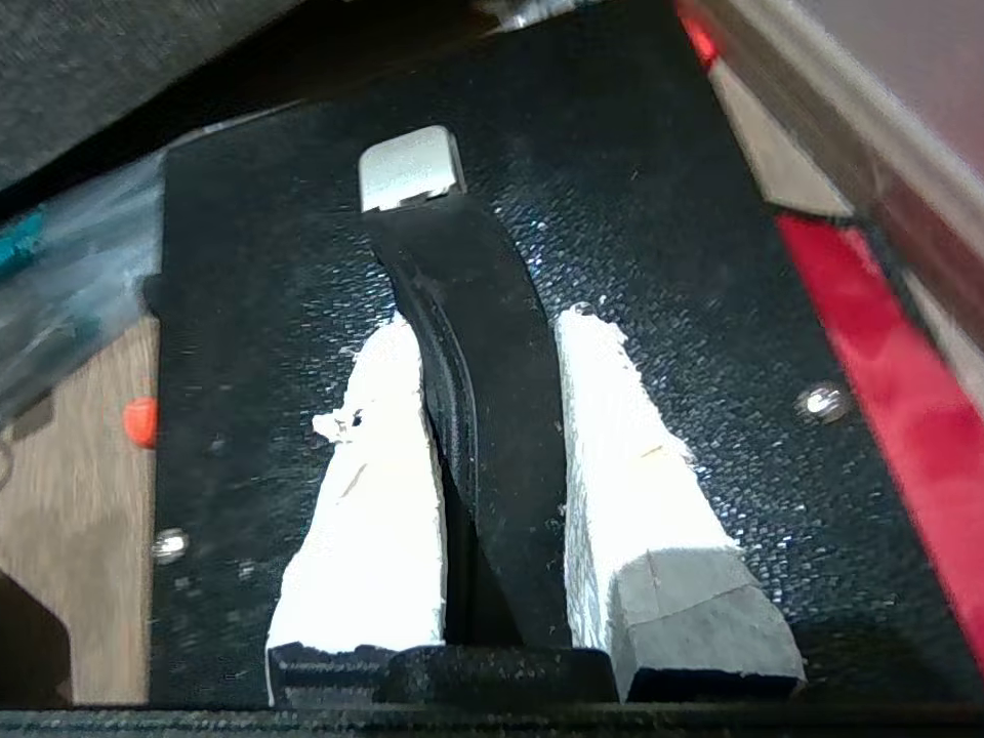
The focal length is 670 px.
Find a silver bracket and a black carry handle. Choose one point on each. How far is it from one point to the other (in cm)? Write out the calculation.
Silver bracket: pixel (407, 170), depth ≈ 14.0 cm
Black carry handle: pixel (473, 337), depth ≈ 11.7 cm
Offset across the image ≈ 3.9 cm
Depth offset = 14.0 - 11.7 = 2.3 cm
Total distance = sqrt(offset across the image^2 + depth offset^2) = sqrt(3.9^2 + 2.3^2) = 4.5 cm
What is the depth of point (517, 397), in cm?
11.3
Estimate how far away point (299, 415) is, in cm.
13.0
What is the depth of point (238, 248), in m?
0.152
